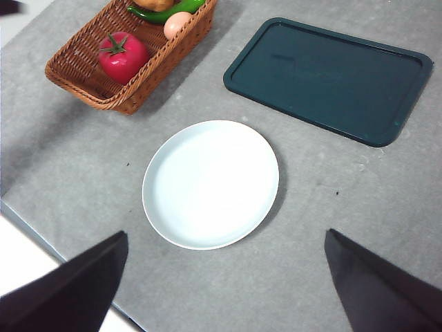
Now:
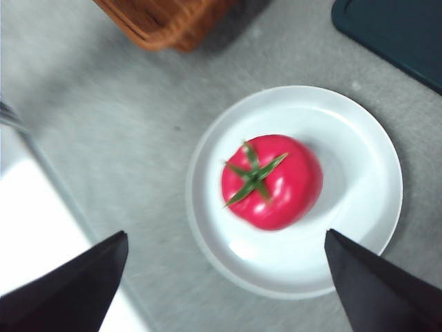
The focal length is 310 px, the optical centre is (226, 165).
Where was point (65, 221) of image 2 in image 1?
[34, 254]
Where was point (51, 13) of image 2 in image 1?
[13, 102]
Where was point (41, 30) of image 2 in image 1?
[3, 115]
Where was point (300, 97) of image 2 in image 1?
[211, 128]
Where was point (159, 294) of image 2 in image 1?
[125, 286]
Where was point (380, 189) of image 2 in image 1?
[267, 172]
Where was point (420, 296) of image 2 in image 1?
on the gripper
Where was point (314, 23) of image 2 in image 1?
[214, 87]
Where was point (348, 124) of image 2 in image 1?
[243, 139]
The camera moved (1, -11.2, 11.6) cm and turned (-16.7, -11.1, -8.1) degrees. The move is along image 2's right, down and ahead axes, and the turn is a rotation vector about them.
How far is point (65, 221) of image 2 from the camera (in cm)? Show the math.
In image 1: (34, 254)
Lens distortion: small
With the camera's turn undone = (34, 254) rotated by (16.7, 11.1, 8.1) degrees = (110, 137)
Parallax in y = 137 - 221 = -84 px
Pixels from centre = 137 - 165 = -28 px
Depth = (focal length · move down - pixels from centre · move ahead) / parallax = (310 · (-11.2) - (-28) · 11.6) / (-84) = (-3472 - (-324.8)) / (-84) = -3147.2 / (-84) = 37.5 cm
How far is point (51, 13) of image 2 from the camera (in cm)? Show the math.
In image 1: (13, 102)
Lens distortion: small
With the camera's turn undone = (13, 102) rotated by (16.7, 11.1, 8.1) degrees = (90, -15)
Parallax in x = 90 - 51 = 39 px
Pixels from centre = 90 - 226 = -136 px
Depth = (focal length · move right - pixels from centre · move ahead) / parallax = (310 · 1 - (-136) · 11.6) / 39 = (310 - (-1577.6)) / 39 = 1887.6 / 39 = 48.4 cm
